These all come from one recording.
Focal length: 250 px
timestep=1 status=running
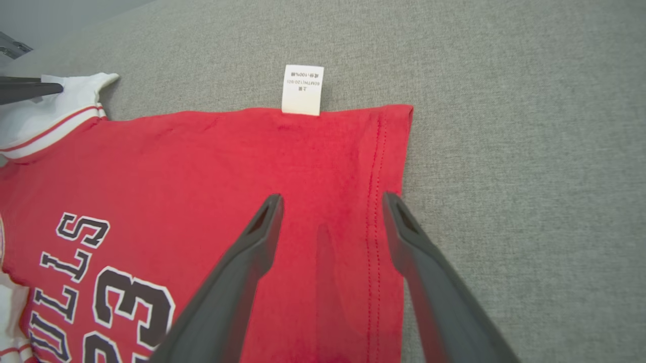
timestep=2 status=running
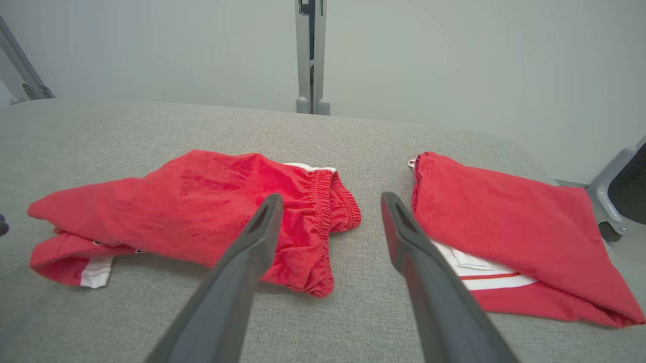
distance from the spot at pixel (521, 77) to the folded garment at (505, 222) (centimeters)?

63.7

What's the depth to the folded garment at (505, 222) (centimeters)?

25.3

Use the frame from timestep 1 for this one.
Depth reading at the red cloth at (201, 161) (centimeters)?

18.6

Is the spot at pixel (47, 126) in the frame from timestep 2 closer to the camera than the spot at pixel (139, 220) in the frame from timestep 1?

no

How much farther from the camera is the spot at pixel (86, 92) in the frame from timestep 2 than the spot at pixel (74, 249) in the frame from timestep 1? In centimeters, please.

69.3

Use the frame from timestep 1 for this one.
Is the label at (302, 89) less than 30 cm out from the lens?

yes

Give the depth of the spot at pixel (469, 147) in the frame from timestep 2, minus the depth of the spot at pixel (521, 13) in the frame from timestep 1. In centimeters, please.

23.6

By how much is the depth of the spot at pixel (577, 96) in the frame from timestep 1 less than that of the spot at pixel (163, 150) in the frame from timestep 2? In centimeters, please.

20.4

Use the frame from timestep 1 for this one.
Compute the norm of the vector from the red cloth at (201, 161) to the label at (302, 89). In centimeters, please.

9.3

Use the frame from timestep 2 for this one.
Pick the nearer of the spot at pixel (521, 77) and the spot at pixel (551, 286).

spot at pixel (551, 286)

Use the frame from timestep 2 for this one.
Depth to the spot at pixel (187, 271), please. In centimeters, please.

22.3

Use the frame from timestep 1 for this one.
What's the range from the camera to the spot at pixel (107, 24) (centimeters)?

31.4

